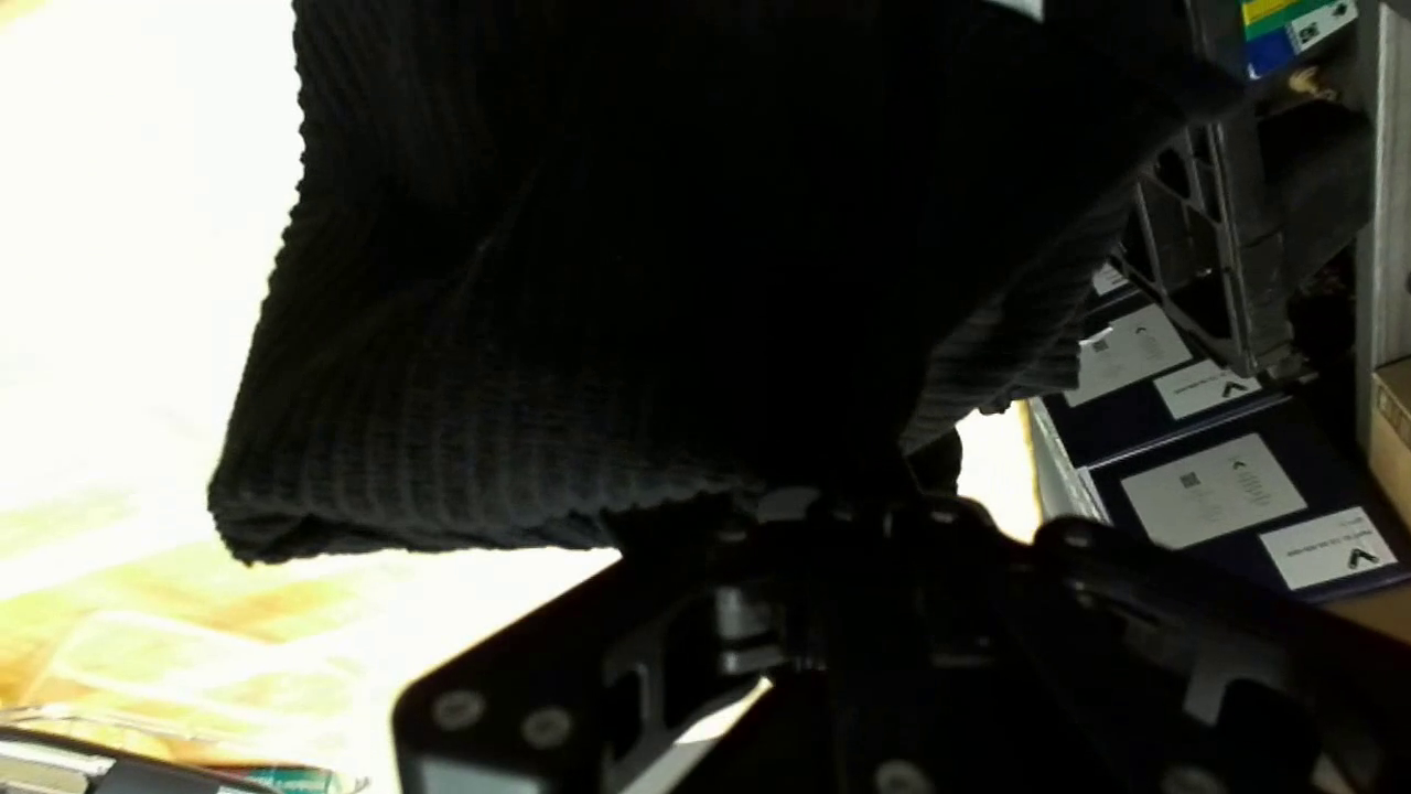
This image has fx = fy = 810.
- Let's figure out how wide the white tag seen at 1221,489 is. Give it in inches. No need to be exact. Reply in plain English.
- I'd put it at 4in.
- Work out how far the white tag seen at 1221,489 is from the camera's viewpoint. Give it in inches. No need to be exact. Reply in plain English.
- Roughly 35in from the viewpoint.
